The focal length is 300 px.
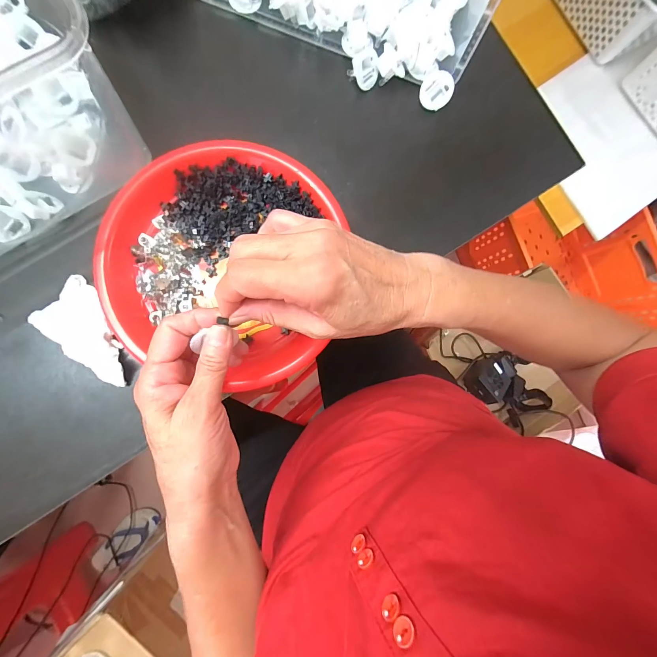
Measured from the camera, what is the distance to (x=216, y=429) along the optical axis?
0.193 meters

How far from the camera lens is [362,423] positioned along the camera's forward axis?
1.157 ft

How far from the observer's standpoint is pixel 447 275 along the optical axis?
20.3cm

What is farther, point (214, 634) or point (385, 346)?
point (385, 346)

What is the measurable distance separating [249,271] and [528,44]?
952mm

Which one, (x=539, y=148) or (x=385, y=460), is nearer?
(x=385, y=460)

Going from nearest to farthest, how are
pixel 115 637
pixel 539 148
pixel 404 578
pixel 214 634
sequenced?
pixel 404 578
pixel 214 634
pixel 539 148
pixel 115 637

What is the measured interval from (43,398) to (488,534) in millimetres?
389

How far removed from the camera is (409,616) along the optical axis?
170 mm

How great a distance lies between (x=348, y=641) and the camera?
17.7cm

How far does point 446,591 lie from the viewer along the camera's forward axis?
0.172 m

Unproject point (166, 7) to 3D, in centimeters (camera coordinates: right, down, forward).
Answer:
(-17.1, -33.8, 32.0)

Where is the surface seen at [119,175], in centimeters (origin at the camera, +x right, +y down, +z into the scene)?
(-20.7, -15.2, 30.2)

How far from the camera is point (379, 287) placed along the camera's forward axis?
0.590 feet

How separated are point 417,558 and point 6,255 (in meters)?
0.437

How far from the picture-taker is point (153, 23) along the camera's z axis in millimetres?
328

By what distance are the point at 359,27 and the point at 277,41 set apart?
9.1 centimetres

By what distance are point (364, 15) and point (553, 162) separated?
25.3 centimetres

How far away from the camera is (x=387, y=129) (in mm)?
338

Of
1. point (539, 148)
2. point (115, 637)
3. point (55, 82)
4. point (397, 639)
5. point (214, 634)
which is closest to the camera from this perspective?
point (397, 639)

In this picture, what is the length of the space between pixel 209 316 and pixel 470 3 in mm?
415

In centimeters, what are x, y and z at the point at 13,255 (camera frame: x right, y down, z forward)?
(-30.5, -7.1, 29.5)

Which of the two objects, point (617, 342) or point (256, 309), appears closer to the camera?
point (256, 309)
